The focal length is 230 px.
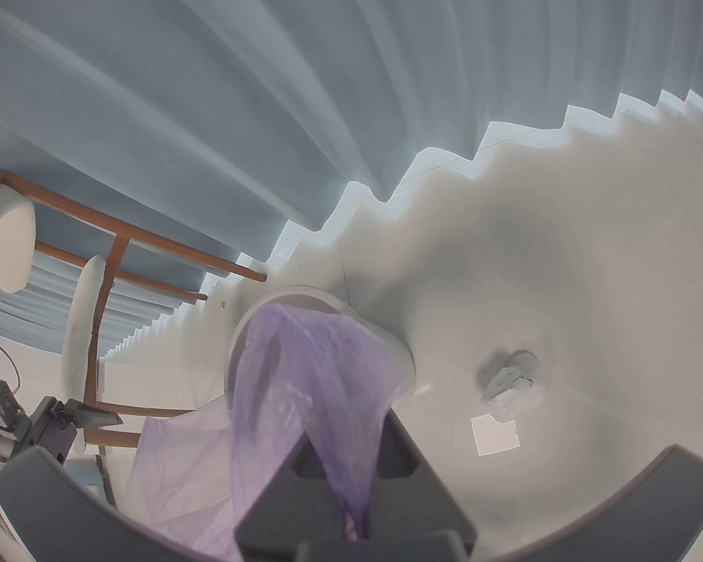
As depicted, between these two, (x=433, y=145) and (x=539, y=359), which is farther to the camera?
(x=433, y=145)

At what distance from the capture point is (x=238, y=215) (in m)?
0.515

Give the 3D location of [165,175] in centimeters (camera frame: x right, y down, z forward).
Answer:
(-37.0, -20.5, 35.1)

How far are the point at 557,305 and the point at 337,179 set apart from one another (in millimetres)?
527

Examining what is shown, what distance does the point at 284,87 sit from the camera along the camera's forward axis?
0.972 feet

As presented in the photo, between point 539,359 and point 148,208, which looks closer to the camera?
point 539,359

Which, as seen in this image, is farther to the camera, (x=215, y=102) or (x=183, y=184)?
(x=183, y=184)

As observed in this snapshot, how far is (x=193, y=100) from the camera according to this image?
238mm

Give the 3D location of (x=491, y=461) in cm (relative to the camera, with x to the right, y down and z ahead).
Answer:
(23.3, 30.7, 28.8)

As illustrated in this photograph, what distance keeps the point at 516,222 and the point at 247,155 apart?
0.516m

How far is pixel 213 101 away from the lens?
25.9cm

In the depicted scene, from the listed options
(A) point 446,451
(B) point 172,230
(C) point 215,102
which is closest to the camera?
(C) point 215,102

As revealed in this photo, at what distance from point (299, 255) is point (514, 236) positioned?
1.716ft

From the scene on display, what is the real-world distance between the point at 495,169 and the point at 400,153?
219mm

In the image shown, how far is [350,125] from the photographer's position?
324 mm

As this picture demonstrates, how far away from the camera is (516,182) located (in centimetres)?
39.7

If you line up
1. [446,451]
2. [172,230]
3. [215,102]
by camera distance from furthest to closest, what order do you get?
[172,230]
[446,451]
[215,102]

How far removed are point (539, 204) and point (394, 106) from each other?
1.132 feet

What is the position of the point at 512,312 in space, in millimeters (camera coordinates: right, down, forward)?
(280, 57, 347)

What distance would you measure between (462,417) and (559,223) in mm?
401

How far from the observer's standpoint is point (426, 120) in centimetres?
39.9

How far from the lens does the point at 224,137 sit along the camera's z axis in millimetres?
303

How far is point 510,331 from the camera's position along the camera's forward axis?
0.341 m
